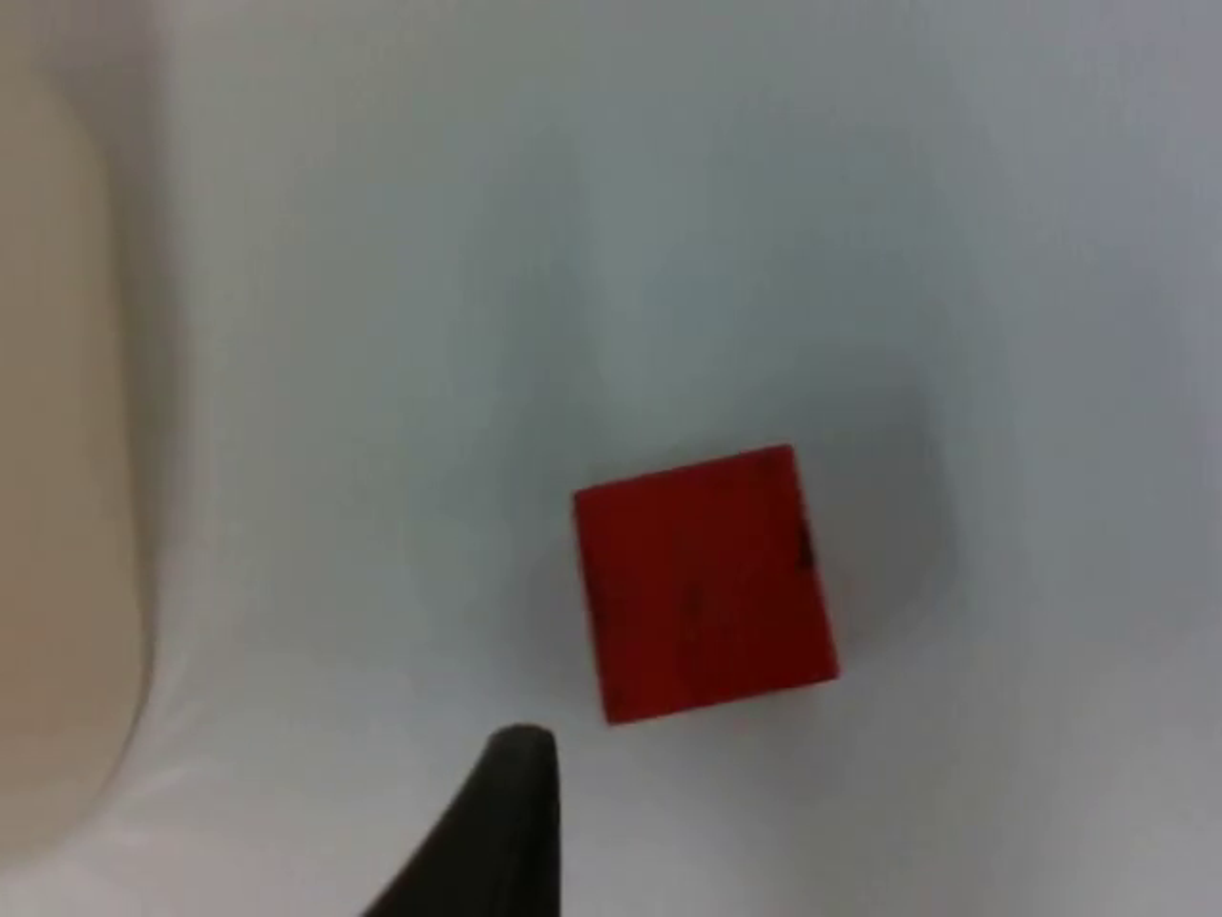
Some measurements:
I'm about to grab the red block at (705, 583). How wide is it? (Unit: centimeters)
I'd estimate 4.7cm.
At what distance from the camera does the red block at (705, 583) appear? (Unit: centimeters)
23.4cm.
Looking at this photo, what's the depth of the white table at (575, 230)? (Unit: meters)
About 0.310m.
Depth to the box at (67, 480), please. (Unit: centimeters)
27.4cm or so.
